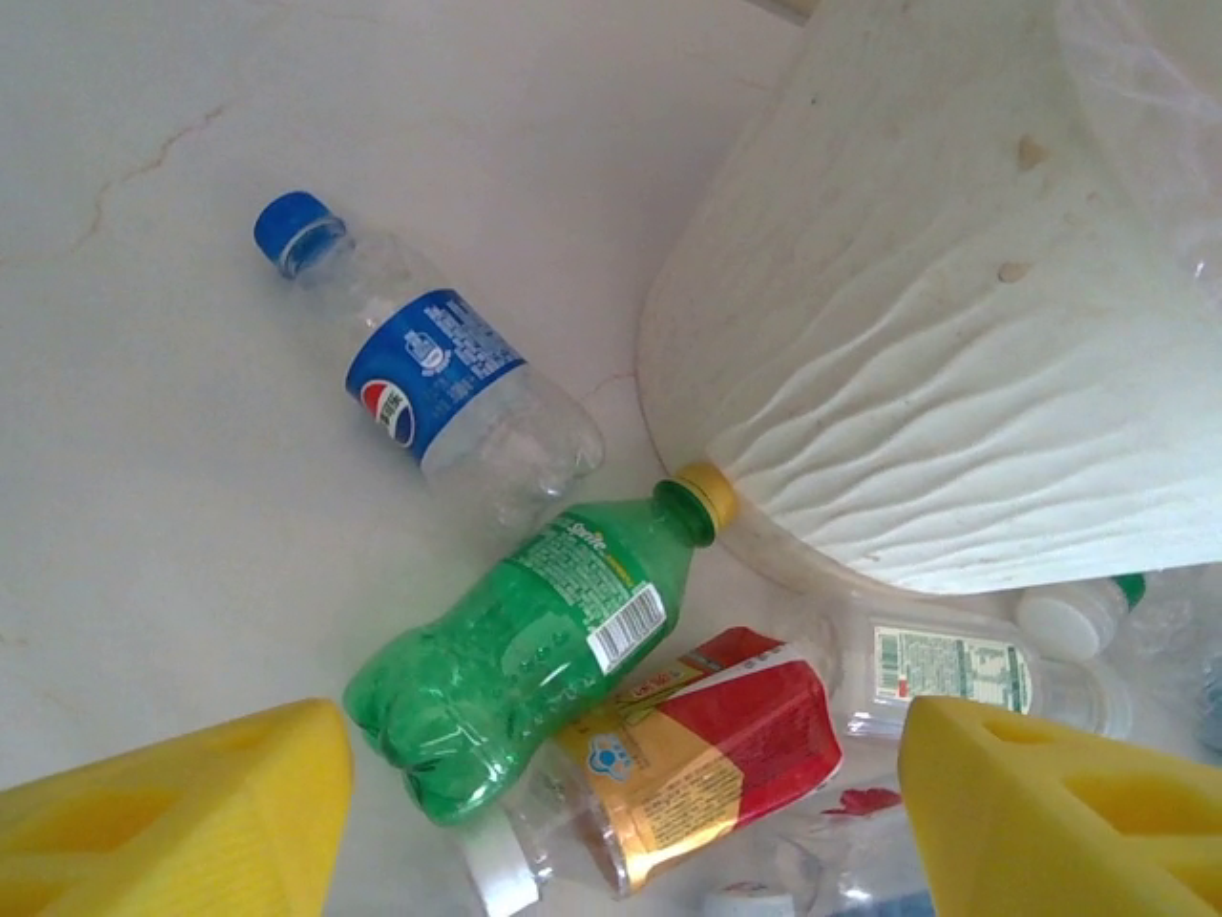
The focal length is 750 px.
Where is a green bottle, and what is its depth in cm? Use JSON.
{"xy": [518, 660], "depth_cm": 23.6}
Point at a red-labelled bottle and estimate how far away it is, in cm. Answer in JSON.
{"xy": [718, 755], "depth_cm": 24.6}
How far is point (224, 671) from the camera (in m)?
0.257
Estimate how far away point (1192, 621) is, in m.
0.361
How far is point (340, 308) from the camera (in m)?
0.274
